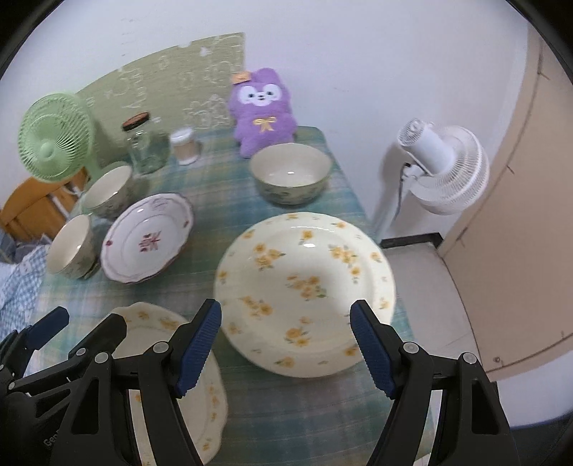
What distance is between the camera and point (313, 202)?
0.357 meters

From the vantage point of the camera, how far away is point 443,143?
0.418 metres

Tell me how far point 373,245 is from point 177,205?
29.9cm

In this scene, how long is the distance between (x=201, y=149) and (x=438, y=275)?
4.278ft

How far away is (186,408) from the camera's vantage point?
17.9cm

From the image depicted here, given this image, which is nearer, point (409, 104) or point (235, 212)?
point (235, 212)

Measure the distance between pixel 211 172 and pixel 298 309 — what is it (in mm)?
325

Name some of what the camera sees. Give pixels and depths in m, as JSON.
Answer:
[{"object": "deeper yellow plate", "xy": [304, 290], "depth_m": 0.262}]

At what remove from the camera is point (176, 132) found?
0.403 metres

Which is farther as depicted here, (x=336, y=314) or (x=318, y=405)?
(x=336, y=314)

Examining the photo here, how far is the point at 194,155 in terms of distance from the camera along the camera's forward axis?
44.3cm

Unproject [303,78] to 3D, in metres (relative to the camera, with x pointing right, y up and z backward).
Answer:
(0.045, 0.412, -0.432)

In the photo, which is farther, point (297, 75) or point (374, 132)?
point (374, 132)

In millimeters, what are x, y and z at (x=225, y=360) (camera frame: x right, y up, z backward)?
(-66, -128, -217)

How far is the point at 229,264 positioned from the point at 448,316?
3.964 feet

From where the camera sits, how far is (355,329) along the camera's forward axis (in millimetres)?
102

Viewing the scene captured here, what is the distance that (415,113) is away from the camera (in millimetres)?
514

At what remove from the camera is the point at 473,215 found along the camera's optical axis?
802mm
